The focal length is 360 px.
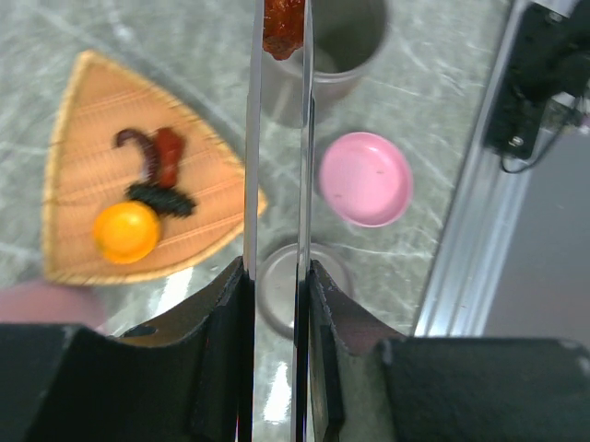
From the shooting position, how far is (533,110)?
0.46 metres

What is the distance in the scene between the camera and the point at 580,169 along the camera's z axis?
1.595 feet

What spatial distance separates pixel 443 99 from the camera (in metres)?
0.46

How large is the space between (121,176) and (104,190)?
0.074ft

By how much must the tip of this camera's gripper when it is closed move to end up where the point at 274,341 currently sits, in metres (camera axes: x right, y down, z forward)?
(-0.017, 0.121, 0.275)

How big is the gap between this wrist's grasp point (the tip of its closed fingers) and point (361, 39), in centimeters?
25.7

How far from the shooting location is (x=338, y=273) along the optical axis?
431mm

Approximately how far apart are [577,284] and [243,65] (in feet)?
1.72

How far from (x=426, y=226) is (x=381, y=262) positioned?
0.244ft

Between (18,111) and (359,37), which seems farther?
(18,111)

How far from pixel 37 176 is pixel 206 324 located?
0.41 metres

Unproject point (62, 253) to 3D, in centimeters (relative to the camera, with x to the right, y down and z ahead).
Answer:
(-23.3, 3.1, 36.0)

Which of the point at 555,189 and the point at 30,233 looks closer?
the point at 30,233

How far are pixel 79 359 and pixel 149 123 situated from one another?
392mm

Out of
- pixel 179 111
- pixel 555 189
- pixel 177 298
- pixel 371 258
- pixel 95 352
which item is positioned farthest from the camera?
pixel 555 189

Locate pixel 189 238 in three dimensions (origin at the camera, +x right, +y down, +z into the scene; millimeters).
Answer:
(-115, 16, 397)

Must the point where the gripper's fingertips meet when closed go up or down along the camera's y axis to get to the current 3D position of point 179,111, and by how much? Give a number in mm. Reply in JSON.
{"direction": "up", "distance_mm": 134}

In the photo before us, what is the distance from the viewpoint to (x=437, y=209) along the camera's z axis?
45.5 cm

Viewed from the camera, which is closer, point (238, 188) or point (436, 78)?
point (238, 188)

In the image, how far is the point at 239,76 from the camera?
419mm

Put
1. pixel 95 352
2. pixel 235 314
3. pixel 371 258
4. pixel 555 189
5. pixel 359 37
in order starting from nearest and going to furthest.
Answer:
pixel 95 352
pixel 235 314
pixel 359 37
pixel 371 258
pixel 555 189

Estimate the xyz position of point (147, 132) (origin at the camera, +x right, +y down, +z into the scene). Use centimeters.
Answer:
(-15.8, -9.9, 38.8)

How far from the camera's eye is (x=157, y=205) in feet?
1.25

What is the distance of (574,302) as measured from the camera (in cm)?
48.5

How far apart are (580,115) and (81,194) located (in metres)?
0.63

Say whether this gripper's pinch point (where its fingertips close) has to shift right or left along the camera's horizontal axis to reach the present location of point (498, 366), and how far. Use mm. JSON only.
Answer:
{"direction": "right", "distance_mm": 24}

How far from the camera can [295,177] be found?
0.43m
